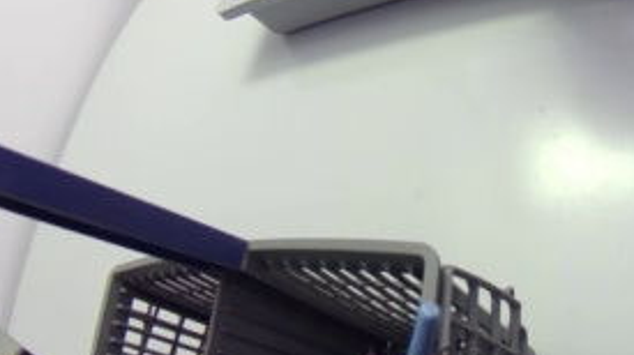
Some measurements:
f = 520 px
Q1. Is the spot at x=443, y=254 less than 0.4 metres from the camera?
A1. Yes.

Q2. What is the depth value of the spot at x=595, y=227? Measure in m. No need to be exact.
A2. Around 0.21 metres.

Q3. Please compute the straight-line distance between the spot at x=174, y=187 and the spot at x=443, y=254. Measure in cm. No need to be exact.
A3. Roughly 26 centimetres.

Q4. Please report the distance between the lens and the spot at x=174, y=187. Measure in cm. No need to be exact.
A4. Estimated at 43 centimetres.

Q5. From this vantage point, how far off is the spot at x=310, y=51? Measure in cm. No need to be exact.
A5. Somewhere near 40 centimetres.

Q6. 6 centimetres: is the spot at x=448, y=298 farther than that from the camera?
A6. Yes.

